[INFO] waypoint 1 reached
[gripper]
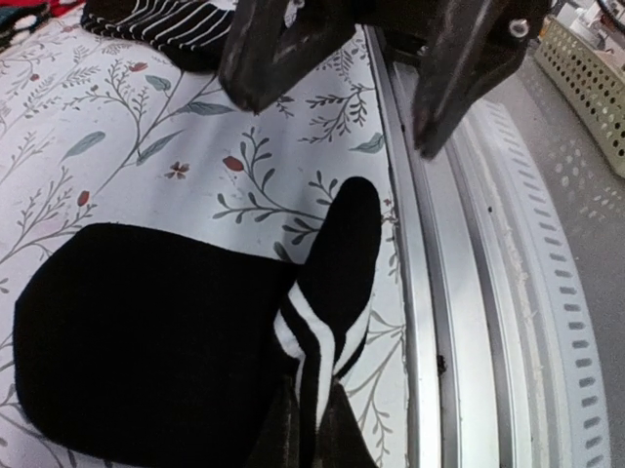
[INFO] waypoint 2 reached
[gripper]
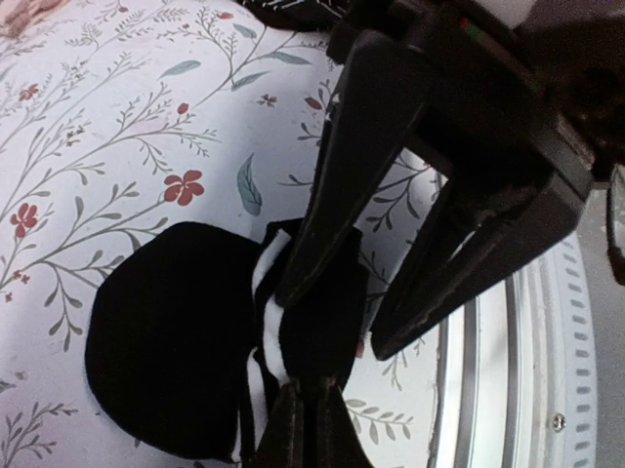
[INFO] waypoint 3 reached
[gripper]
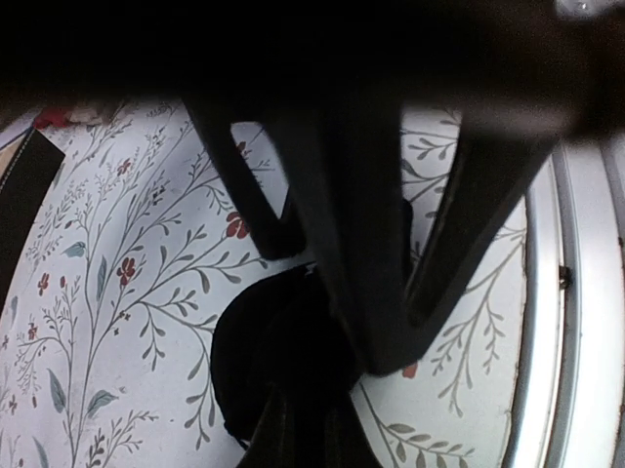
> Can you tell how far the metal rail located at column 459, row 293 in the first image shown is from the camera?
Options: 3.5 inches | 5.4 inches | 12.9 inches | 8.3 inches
5.4 inches
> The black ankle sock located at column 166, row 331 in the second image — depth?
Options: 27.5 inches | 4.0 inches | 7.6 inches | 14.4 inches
4.0 inches
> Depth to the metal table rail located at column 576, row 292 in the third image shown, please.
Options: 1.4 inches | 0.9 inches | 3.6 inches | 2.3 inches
3.6 inches
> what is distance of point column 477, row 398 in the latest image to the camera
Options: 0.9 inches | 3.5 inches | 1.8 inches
3.5 inches
